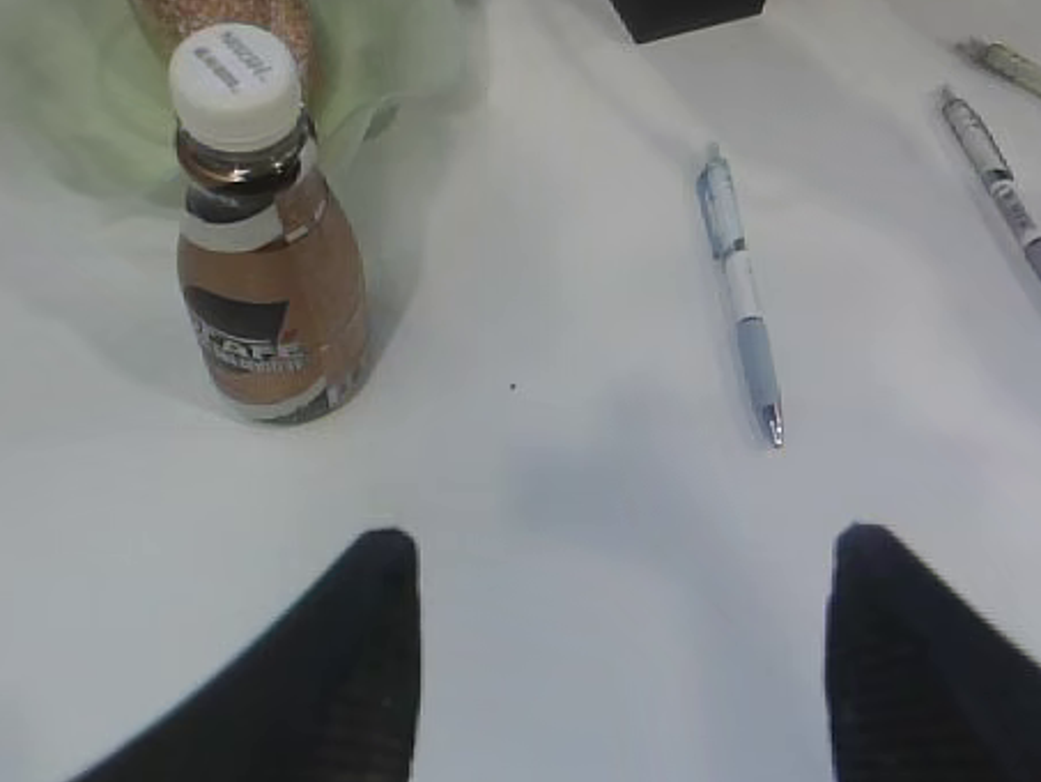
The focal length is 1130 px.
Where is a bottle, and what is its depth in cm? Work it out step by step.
Position in the image: (267, 244)
Edges: (178, 249), (334, 200)
Apparent span = √((334 − 178)² + (249 − 200)²) = 164 px
True span ≈ 4.8 cm
Depth = focal length × true span / apparent span = 1130 × 4.8 / 164 = 33.1 cm
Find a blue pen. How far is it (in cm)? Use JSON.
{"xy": [718, 187], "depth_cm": 49.2}
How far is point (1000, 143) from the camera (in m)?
0.544
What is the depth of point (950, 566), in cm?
42.8
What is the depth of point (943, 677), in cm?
8.7
